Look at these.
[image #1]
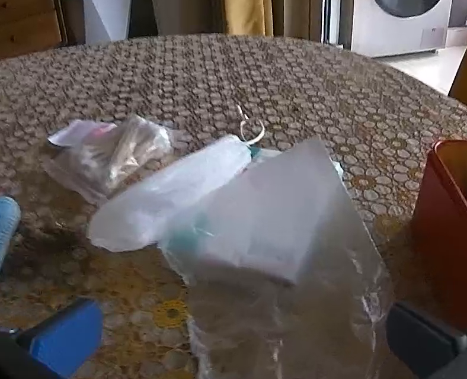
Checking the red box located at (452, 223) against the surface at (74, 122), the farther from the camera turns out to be the surface at (74, 122).
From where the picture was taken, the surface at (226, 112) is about 41.6 centimeters away.
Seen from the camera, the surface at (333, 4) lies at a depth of 155.8 centimeters.
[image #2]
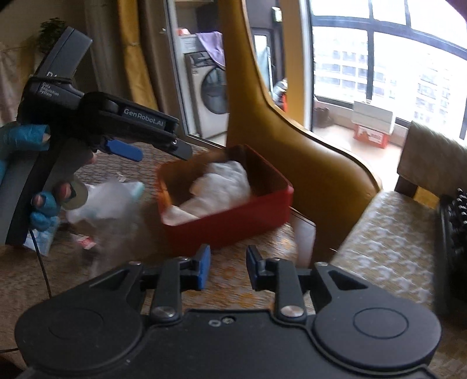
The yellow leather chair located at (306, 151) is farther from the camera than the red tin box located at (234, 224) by 32.1 centimeters.
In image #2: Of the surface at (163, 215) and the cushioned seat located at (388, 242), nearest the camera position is the surface at (163, 215).
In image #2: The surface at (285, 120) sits 69.6 centimeters from the camera.
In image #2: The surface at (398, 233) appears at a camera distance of 32.4 centimeters.
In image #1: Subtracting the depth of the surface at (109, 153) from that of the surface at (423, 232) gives -7.5 centimeters.
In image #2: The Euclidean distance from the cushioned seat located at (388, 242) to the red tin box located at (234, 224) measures 29.2 centimeters.
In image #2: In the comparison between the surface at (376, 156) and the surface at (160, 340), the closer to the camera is the surface at (160, 340).
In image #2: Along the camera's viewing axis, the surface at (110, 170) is 55.7 centimeters out.
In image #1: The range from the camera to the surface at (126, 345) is 22.4 centimeters.
